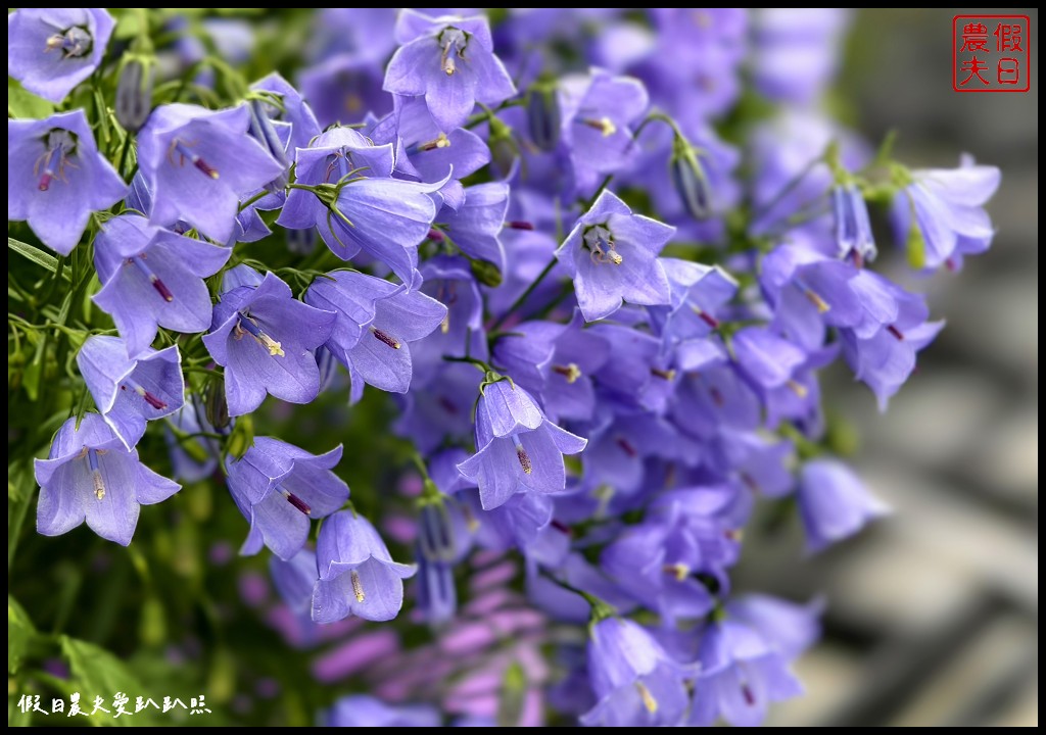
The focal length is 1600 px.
* **d_depth(the spot at (795, 403), the drooping flower bell at (202, 166)):** 9.9 centimetres
* **the bell-shaped flower at (266, 341) depth value:** 31.2 centimetres
* **3D dist the unopened flower bud at (134, 94) to the drooping flower bell at (202, 166):** 2.5 centimetres
* **estimated depth of the purple bellflower at (362, 201):** 31.1 centimetres
* **distance from camera to the unopened flower bud at (134, 94):** 30.9 centimetres
